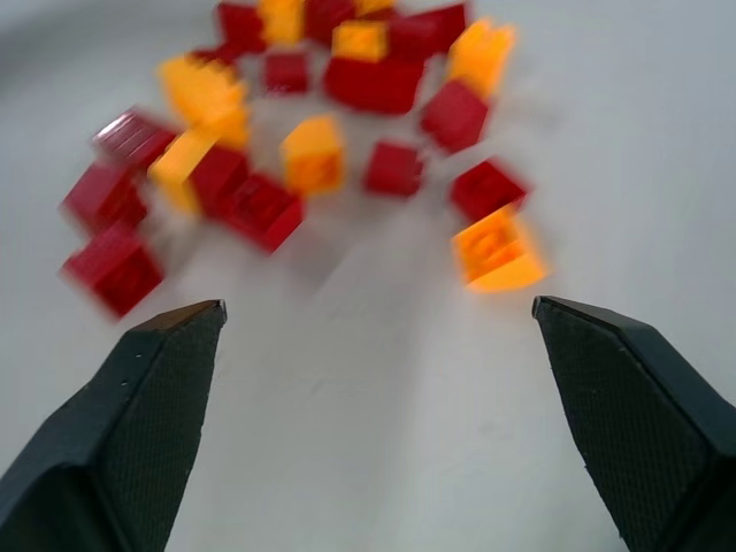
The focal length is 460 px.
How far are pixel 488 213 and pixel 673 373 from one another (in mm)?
167

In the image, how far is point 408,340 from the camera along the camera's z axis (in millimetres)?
210

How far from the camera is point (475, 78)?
11.04 inches

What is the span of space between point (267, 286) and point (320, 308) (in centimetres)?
3.0

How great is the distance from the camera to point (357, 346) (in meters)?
0.209

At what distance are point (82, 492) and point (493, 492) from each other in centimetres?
15.9

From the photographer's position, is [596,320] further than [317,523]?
No

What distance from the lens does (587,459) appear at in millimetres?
82

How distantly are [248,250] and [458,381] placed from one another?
123mm

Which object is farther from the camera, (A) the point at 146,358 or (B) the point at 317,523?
(B) the point at 317,523

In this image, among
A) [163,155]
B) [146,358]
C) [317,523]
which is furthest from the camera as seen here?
[163,155]

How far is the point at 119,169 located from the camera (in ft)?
0.732

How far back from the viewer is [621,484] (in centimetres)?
7.2

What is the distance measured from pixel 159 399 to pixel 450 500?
0.468 ft

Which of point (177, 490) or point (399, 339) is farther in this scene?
point (399, 339)

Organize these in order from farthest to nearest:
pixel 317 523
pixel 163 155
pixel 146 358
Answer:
pixel 163 155
pixel 317 523
pixel 146 358

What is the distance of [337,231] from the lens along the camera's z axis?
244 millimetres

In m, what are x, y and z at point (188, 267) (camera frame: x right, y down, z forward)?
(-0.090, -0.004, 0.235)

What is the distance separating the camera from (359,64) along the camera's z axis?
0.272 metres

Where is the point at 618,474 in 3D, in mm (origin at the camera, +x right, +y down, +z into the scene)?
(42, 32, 73)

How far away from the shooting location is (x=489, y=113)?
0.877ft

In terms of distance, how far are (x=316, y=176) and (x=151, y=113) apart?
0.450ft

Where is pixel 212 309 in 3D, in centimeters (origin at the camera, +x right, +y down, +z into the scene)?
(-3.3, 0.8, 9.9)
